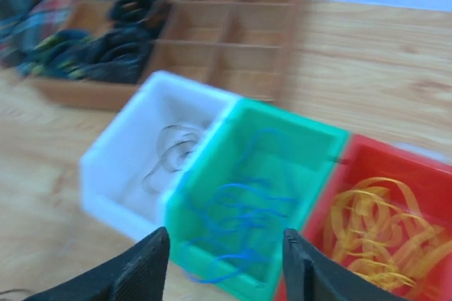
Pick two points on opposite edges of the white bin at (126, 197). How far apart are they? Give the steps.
Real span ≈ 18.8 cm
Opposite edges: (103, 222), (190, 79)
Span in the image = √((190 − 103)² + (222 − 79)²) = 167 px
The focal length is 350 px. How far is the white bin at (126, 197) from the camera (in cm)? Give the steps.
Depth = focal length × real span ÷ span in the image = 350 × 18.8 ÷ 167 = 39.4 cm
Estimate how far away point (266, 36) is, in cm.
51.6
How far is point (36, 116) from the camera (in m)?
0.532
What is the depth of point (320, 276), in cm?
9.1
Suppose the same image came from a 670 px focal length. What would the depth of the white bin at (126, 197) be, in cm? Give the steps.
Depth = focal length × real span ÷ span in the image = 670 × 18.8 ÷ 167 = 75.4 cm
